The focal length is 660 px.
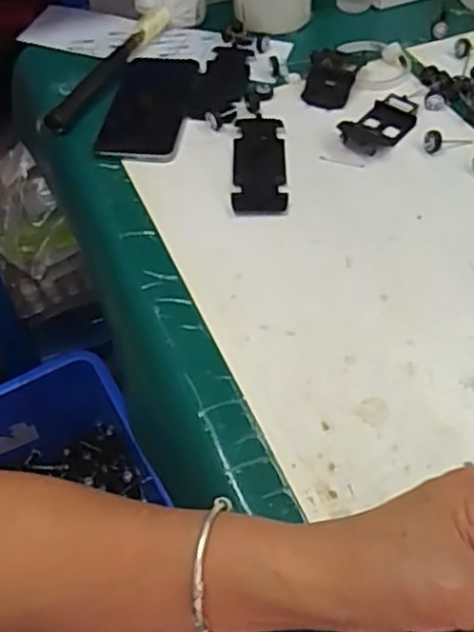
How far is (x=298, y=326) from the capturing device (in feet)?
1.58

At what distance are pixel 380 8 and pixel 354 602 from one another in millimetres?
707

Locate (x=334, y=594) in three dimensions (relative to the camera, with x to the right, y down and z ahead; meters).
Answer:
(0.041, 0.115, 0.278)

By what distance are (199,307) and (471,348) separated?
0.20 metres

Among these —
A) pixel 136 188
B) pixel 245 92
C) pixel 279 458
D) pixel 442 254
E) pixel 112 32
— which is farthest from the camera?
pixel 112 32

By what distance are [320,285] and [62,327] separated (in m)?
0.72

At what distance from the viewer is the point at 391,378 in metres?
0.45

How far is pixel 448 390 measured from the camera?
17.38 inches

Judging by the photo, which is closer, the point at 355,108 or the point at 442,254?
the point at 442,254

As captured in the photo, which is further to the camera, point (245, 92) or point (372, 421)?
point (245, 92)

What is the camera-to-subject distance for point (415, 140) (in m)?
0.60

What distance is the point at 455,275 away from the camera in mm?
504

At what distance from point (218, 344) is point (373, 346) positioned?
0.361ft

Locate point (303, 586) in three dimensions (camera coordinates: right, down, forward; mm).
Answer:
(28, 114, 282)

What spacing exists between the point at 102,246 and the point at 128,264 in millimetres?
36

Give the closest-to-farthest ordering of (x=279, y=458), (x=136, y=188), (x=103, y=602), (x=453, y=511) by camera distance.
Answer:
(x=453, y=511), (x=103, y=602), (x=279, y=458), (x=136, y=188)

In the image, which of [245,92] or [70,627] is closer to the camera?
[70,627]

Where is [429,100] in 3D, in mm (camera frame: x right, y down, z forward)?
(191, -213, 635)

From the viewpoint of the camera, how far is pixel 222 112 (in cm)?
62.4

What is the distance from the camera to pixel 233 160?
1.933 feet

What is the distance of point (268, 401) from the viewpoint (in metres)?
0.44

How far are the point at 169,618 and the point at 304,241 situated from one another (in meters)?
0.31

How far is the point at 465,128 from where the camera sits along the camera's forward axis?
2.011ft
